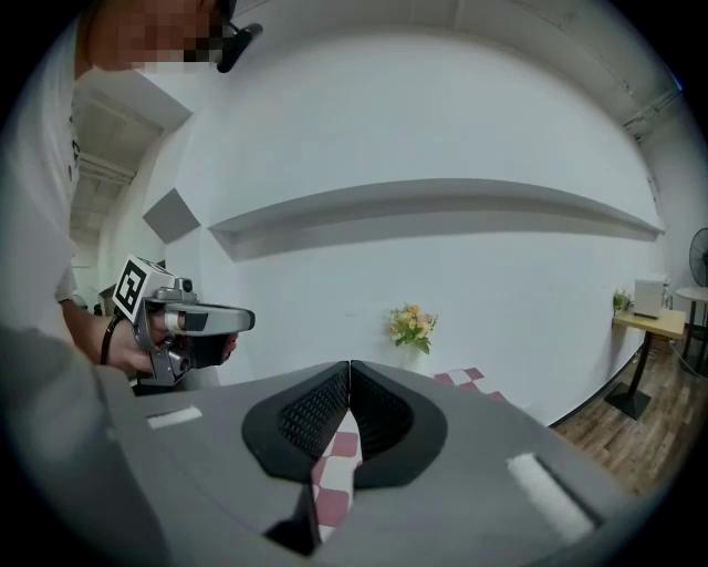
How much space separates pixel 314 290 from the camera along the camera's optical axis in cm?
68.7

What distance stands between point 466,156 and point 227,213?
3.060ft

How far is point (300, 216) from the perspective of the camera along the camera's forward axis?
0.68 meters

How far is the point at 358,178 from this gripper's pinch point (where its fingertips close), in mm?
539

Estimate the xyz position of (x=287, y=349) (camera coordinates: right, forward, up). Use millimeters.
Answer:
(-309, 717, -319)

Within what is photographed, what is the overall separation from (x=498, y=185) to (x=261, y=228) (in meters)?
1.01

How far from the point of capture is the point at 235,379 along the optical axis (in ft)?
2.16

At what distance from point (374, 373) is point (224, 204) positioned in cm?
83.2

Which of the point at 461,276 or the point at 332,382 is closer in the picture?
the point at 332,382

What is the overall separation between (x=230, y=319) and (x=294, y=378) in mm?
146

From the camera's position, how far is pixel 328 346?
0.69 m

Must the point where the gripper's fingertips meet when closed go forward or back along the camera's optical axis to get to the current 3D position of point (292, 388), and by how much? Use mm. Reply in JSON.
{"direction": "back", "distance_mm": 34}

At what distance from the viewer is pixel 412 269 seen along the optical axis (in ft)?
2.06

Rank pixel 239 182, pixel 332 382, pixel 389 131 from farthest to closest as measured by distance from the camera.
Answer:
1. pixel 239 182
2. pixel 389 131
3. pixel 332 382

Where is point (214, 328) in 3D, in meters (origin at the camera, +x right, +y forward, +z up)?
(-0.165, 0.160, -0.056)

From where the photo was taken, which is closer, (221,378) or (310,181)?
(310,181)

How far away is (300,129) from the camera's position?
513 millimetres

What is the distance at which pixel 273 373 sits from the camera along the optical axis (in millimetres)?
734

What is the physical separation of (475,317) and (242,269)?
1083mm

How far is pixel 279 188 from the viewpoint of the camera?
0.53m

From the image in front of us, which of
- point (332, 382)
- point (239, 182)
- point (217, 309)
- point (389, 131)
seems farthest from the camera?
point (239, 182)

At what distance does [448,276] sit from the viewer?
23.84 inches

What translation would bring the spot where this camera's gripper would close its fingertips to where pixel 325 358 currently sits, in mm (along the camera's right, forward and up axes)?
(-114, 583, -286)

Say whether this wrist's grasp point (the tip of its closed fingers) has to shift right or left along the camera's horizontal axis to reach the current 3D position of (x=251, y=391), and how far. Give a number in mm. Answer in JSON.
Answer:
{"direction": "left", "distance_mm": 40}

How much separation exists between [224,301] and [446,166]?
1.06 m

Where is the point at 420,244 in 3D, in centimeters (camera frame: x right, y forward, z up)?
(26.4, 61.9, 14.5)

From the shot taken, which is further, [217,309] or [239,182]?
[239,182]
